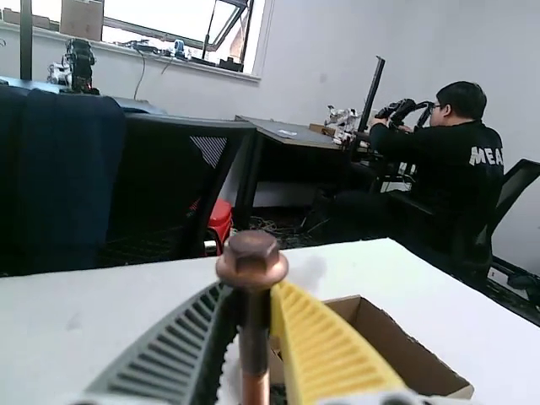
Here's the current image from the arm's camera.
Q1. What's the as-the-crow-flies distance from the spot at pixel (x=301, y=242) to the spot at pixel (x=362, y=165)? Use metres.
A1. ~0.63 m

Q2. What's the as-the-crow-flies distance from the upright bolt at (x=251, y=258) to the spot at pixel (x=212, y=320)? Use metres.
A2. ~0.02 m

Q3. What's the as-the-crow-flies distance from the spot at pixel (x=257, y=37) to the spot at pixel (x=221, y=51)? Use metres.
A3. ~0.21 m

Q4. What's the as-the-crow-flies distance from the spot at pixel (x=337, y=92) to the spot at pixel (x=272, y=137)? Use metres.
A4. ~0.80 m

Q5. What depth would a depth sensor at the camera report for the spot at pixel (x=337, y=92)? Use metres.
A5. ~2.43 m

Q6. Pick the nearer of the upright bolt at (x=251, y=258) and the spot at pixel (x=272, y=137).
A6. the upright bolt at (x=251, y=258)

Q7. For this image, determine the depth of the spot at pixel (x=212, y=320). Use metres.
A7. ~0.10 m

